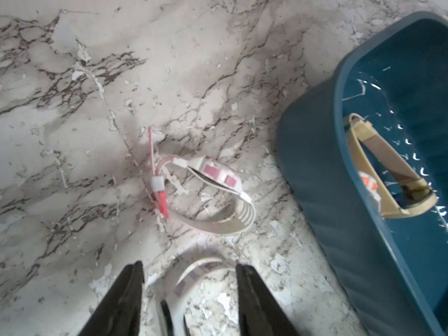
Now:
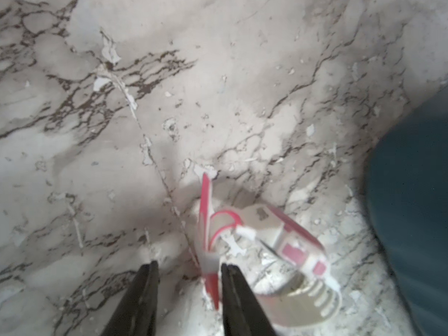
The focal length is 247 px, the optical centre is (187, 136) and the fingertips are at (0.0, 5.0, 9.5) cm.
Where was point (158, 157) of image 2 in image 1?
[120, 125]
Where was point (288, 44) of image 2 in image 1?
[215, 47]
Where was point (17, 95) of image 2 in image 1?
[17, 83]
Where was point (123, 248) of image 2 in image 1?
[97, 188]
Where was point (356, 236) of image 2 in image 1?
[273, 181]
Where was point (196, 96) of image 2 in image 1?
[148, 83]
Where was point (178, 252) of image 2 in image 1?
[137, 191]
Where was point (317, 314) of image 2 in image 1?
[241, 225]
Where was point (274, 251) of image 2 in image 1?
[199, 172]
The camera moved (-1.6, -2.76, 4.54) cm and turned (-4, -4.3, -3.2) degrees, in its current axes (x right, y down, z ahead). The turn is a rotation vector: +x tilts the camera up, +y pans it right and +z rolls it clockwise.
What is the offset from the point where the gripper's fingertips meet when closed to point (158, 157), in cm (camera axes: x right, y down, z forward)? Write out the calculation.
Same point in image 1: (120, 125)
Lens distortion: small
With the camera's turn undone = (120, 125) rotated by (4, 4.3, 3.2) degrees = (140, 105)
Parallax in y = 105 - 157 = -52 px
Pixels from centre = 105 - 136 = -31 px
Depth = (focal length * move down - pixels from centre * move ahead) / parallax = (247 * (-2.76) - (-31) * 4.54) / (-52) = (-681.72 - (-140.74)) / (-52) = -540.98 / (-52) = 10.4 cm
Right of the camera = (x - centre x) * depth / focal length = (158 - 187) * 10.4 / 247 = -1.2 cm
Down from the camera = (y - centre y) * depth / focal length = (157 - 136) * 10.4 / 247 = 0.9 cm
From the fingertips = (right, down, depth) - fingertips = (-1.2, 0.9, 10.4) - (0.0, 5.0, 9.5) = (-1.2, -4.1, 0.9) cm
Between the fingers? no
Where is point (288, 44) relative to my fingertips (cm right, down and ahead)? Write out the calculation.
Same point in image 1: (215, 47)
Lens distortion: small
With the camera's turn undone = (215, 47) rotated by (4, 4.3, 3.2) degrees = (241, 28)
Parallax in x = 241 - 288 = -47 px
Pixels from centre = 241 - 187 = 54 px
Depth = (focal length * move right - pixels from centre * move ahead) / parallax = (247 * (-1.6) - 54 * 4.54) / (-47) = (-395.2 - 245.16) / (-47) = -640.36 / (-47) = 13.6 cm
Right of the camera: about 5.5 cm
Down from the camera: about -4.7 cm
From the fingertips = (right, down, depth) - fingertips = (5.5, -4.7, 13.6) - (0.0, 5.0, 9.5) = (5.5, -9.7, 4.1) cm
Between the fingers? no
